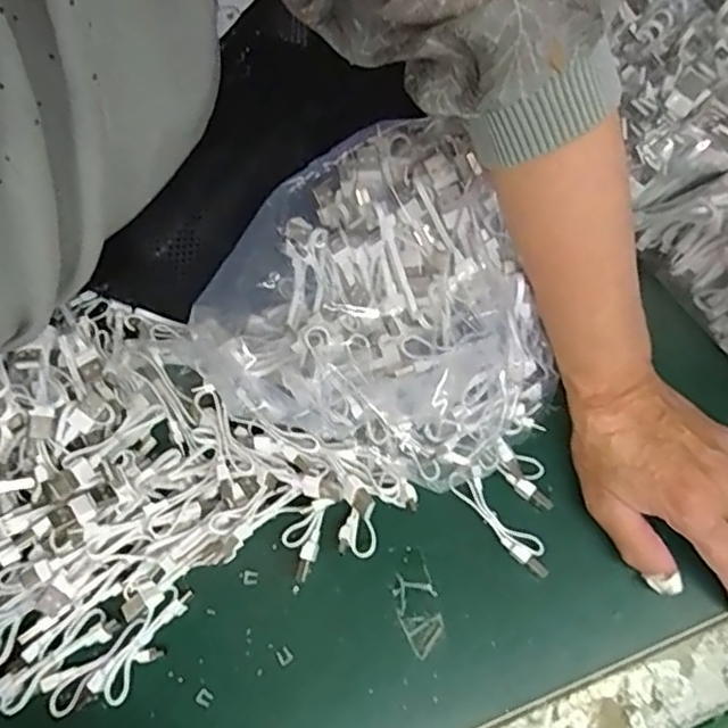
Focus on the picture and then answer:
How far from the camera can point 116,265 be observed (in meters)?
0.399

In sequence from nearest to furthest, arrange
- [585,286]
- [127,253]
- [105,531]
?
[585,286], [105,531], [127,253]

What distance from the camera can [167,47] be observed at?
252 millimetres

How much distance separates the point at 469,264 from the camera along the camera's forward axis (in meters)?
0.367

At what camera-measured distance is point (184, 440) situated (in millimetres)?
396

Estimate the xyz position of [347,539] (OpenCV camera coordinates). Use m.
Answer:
(-0.009, 0.098, 0.366)

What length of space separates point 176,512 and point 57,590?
7.0cm

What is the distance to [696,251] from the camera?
15.45 inches

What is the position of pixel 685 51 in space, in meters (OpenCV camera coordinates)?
(0.180, -0.175, 0.369)

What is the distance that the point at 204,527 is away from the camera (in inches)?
14.37

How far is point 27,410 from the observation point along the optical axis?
0.358 meters

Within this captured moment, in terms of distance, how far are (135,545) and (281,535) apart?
82 millimetres

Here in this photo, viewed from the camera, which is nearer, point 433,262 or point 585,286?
point 585,286

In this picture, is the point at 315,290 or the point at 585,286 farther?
the point at 315,290

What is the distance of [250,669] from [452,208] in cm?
27.6

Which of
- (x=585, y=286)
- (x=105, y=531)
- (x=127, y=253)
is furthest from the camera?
(x=127, y=253)

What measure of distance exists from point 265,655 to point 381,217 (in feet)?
0.815

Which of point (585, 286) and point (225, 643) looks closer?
point (585, 286)

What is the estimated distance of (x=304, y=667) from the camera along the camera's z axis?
1.192 feet

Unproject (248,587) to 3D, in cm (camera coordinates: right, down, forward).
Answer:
(-6.6, 12.8, 37.6)

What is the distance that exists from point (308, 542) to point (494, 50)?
26.4cm

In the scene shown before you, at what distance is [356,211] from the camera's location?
1.189 feet

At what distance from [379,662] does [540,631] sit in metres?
0.090
